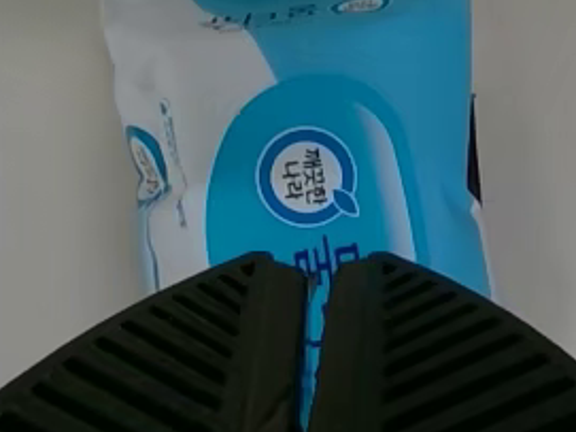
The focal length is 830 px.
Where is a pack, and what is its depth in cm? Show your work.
Location: (313, 111)
Edge pixels: (135, 179), (475, 127)
Apparent size = sqrt((475 - 135)^2 + (179 - 127)^2) = 344 px
Actual size: about 7.4 cm
Depth = focal length * actual size / apparent size = 830 * 7.4 / 344 = 17.9 cm
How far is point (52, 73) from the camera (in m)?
0.210
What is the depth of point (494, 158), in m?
0.223
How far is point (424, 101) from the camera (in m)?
0.169
